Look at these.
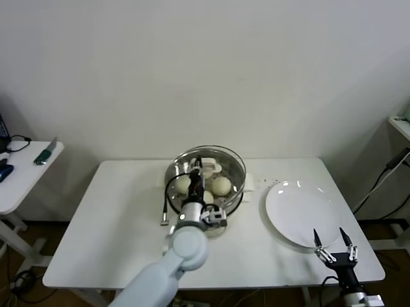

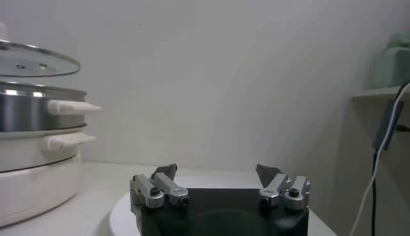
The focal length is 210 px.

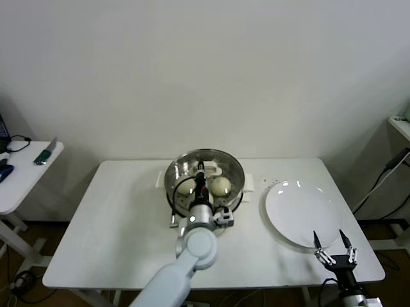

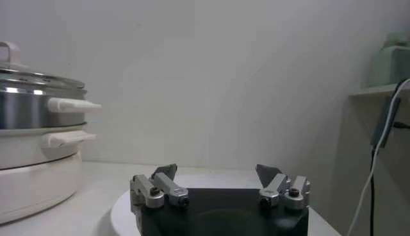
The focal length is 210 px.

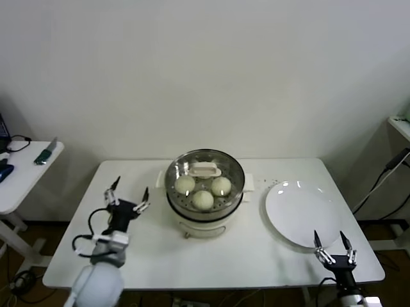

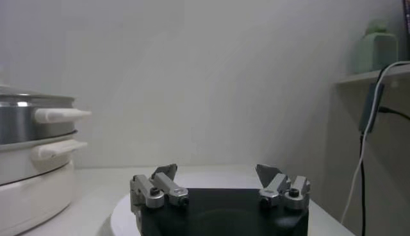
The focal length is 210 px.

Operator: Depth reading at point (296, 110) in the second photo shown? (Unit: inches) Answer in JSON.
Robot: {"estimate_in": 28.5}
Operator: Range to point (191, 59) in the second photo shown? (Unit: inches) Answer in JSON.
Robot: {"estimate_in": 27.4}
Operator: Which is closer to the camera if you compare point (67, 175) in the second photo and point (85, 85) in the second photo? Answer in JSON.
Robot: {"estimate": "point (67, 175) in the second photo"}
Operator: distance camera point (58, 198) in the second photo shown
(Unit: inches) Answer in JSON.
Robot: {"estimate_in": 14.9}
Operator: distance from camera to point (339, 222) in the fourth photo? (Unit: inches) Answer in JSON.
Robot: {"estimate_in": 30.3}
